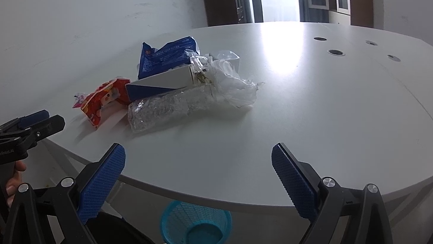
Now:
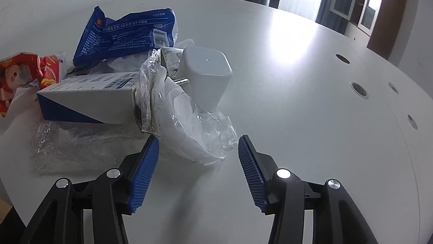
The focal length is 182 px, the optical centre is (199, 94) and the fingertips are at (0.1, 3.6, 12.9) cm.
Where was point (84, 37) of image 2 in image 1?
[142, 61]
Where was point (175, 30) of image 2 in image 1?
[197, 48]
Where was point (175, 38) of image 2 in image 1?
[199, 52]
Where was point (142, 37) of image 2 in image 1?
[180, 55]
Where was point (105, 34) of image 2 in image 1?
[154, 59]
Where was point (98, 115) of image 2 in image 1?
[171, 86]
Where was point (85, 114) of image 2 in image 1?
[163, 87]
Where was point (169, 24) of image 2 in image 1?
[193, 45]
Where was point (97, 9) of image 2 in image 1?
[144, 44]
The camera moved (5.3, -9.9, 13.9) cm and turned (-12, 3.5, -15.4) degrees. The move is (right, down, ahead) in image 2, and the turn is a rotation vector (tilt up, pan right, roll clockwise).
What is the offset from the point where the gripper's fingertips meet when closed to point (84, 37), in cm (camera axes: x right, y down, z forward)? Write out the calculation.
Same point in image 1: (142, 61)
Lens distortion: too large to triangulate
Depth ≈ 20.9 cm
Right of the camera ≈ -16.2 cm
Down from the camera ≈ -8.0 cm
Offset = (right, down, depth) - fingertips = (-16.2, -8.0, 20.9) - (0.1, 3.6, 12.9) = (-16.3, -11.6, 8.0) cm
Would closing now pinch that exact spot? no
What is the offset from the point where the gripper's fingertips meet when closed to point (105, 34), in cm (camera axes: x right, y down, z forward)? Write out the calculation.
Same point in image 1: (154, 59)
Lens distortion: too large to triangulate
Depth ≈ 22.8 cm
Right of the camera ≈ -13.7 cm
Down from the camera ≈ -8.6 cm
Offset = (right, down, depth) - fingertips = (-13.7, -8.6, 22.8) - (0.1, 3.6, 12.9) = (-13.8, -12.2, 9.9) cm
Would closing now pinch that exact spot? no
